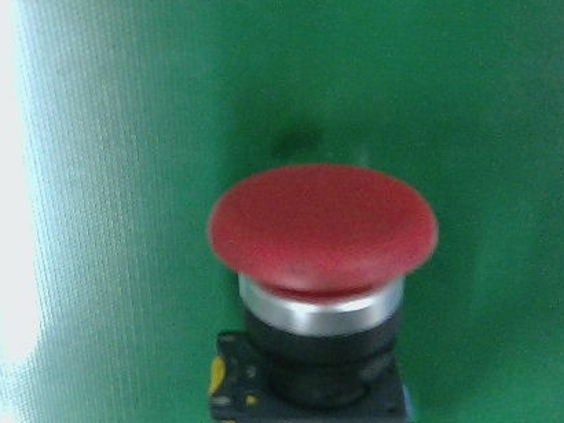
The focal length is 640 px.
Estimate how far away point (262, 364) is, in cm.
13.8
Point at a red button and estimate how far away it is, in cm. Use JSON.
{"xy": [315, 232], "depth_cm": 11.8}
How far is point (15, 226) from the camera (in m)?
0.143
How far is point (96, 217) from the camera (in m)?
0.142
